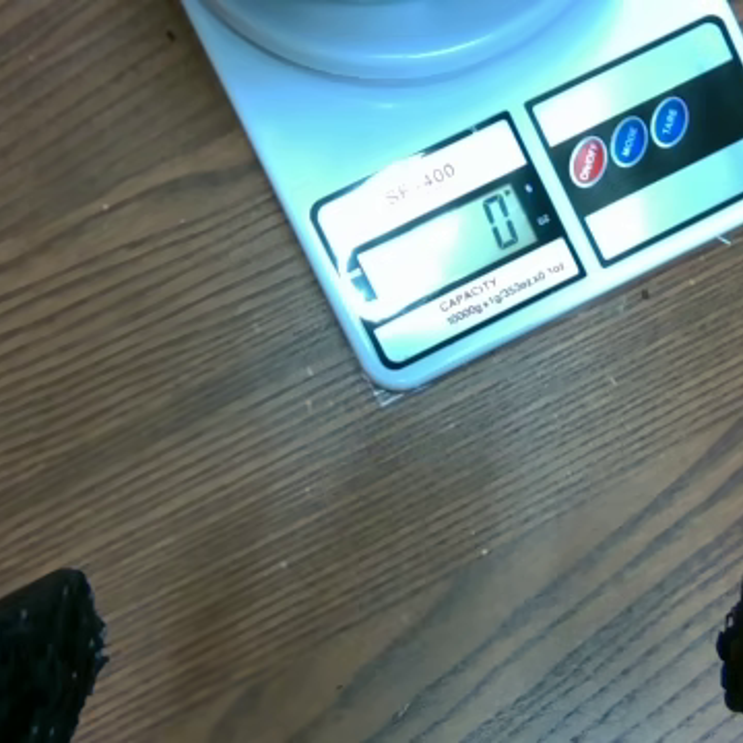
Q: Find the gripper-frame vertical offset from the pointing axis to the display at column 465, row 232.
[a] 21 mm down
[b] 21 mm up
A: [b]
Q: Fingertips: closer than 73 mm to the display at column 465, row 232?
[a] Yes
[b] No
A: [b]
